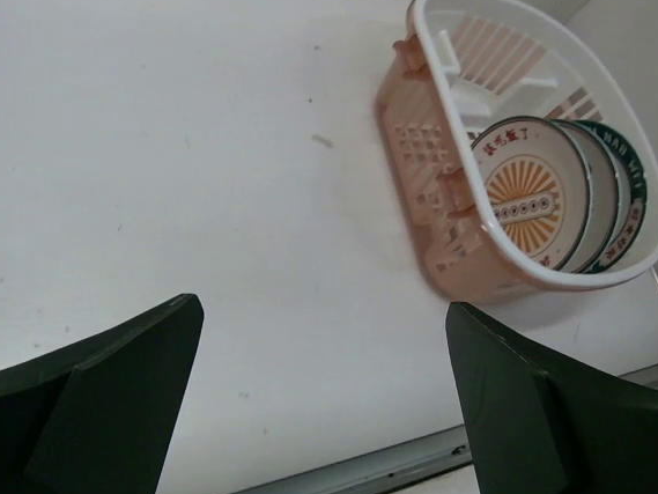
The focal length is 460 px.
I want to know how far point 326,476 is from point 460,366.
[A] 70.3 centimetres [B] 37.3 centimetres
B

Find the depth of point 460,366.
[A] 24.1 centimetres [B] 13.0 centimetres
B

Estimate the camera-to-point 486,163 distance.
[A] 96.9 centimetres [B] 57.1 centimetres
B

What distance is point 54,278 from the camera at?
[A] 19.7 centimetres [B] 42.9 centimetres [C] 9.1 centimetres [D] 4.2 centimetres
B

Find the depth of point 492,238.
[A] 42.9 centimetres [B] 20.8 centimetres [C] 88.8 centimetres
A

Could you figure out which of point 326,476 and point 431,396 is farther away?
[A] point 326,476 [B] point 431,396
B

